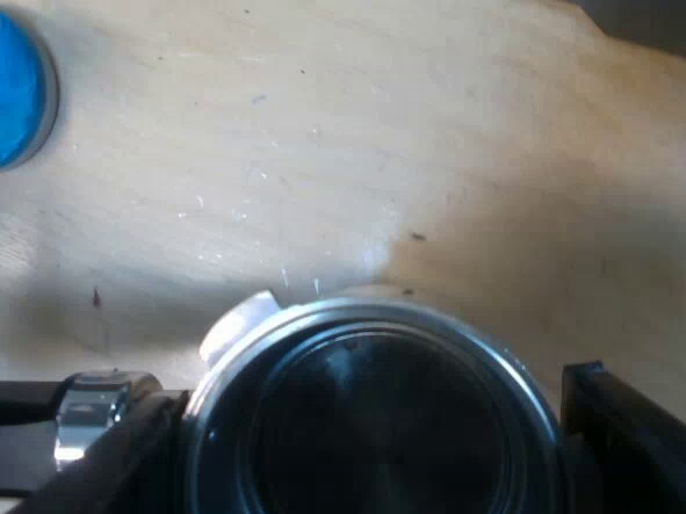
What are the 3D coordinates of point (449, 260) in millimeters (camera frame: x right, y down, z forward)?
(31, 1, 206)

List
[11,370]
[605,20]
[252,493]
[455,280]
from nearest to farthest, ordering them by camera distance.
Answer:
[252,493]
[605,20]
[455,280]
[11,370]

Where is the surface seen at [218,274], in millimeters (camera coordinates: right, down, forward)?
(-38, 5, 220)

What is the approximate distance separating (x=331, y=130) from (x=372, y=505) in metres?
0.120

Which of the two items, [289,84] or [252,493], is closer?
[252,493]

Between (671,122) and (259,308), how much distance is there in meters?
0.127

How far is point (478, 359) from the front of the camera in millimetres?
107

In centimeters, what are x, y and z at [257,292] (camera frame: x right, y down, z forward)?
(-2.6, 1.1, 21.8)

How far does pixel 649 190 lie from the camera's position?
0.195 meters

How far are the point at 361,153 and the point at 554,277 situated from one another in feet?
0.217

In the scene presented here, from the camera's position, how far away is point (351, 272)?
21.2 cm

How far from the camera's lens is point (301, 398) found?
0.374 ft

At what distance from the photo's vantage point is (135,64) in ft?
0.720

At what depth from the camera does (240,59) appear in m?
0.213

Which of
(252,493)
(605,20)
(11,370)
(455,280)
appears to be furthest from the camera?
(11,370)

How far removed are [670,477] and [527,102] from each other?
140 mm

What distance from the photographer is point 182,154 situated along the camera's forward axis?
21.9 centimetres

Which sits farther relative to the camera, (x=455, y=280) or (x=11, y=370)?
(x=11, y=370)

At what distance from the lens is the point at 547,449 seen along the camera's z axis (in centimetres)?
10.2

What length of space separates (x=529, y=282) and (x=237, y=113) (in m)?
0.100

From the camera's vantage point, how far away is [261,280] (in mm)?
217

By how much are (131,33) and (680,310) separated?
179 millimetres

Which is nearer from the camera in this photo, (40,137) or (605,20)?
(605,20)
